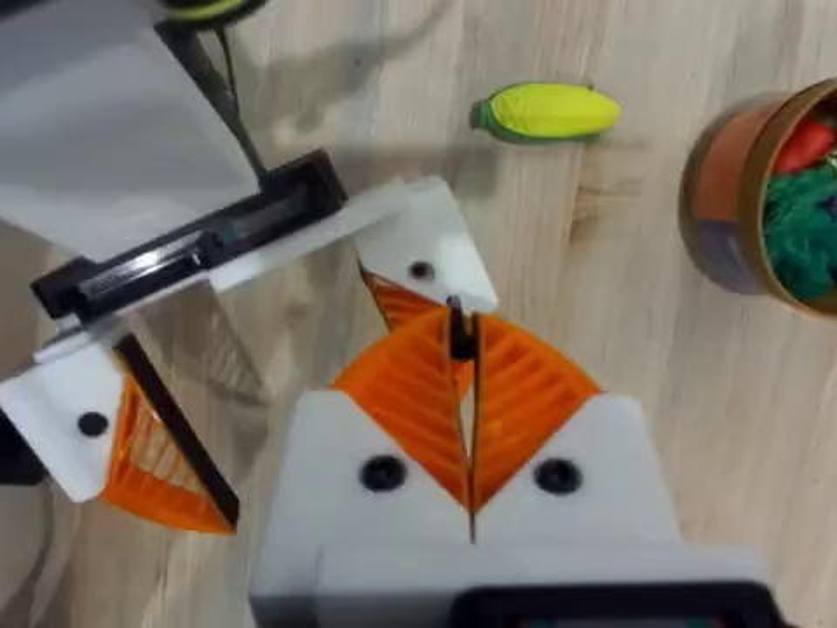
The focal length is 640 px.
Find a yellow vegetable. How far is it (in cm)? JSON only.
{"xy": [548, 114], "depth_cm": 37.9}
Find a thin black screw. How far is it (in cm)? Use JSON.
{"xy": [459, 332], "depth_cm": 18.7}
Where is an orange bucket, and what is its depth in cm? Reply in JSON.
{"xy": [722, 220], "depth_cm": 38.1}
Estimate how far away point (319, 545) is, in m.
0.121
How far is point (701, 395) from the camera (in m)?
0.475
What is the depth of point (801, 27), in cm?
42.8
